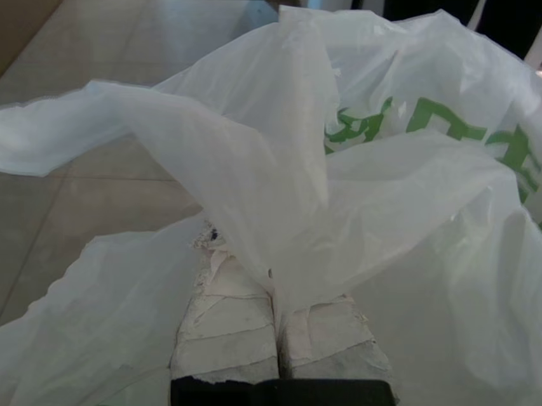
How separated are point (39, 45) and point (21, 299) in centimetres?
119.5

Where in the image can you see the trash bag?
(386, 188)

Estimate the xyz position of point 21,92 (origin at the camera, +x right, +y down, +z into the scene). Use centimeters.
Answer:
(-85.0, -38.0, 130.8)

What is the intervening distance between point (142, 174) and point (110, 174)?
0.283 feet

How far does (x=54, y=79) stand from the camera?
1.372m

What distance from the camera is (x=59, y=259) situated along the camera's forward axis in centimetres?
86.9

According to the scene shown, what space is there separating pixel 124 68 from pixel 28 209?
27.86 inches

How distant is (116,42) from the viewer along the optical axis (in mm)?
1580

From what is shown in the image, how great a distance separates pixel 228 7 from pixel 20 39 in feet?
2.925

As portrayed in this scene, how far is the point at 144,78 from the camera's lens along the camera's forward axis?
4.615ft

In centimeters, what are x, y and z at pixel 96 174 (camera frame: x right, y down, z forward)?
(-47.0, -7.9, 106.2)

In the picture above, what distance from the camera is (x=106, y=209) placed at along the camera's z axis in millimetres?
978

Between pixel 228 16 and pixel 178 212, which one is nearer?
pixel 178 212

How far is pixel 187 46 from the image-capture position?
62.50 inches

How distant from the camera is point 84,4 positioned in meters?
1.835

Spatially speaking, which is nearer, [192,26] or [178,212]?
[178,212]

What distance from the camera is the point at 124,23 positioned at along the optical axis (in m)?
1.711
